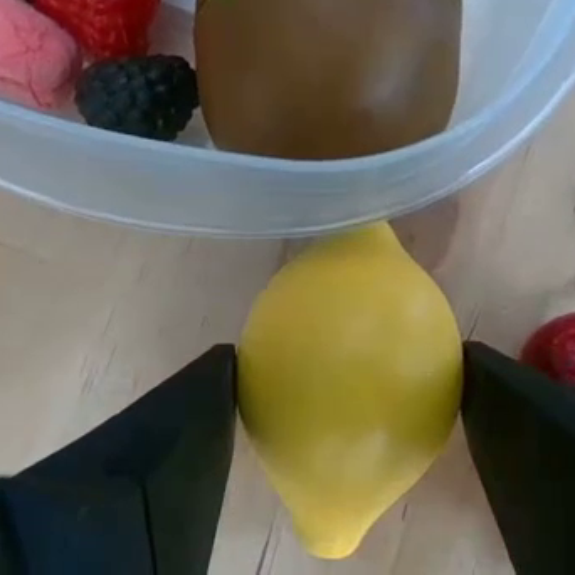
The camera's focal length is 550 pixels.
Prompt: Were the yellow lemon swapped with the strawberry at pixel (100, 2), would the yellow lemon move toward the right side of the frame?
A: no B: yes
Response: A

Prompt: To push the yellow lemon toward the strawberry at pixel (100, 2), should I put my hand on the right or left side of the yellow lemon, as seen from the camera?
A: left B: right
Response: B

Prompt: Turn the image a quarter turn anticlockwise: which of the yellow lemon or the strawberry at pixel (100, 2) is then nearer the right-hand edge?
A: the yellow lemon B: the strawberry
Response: A

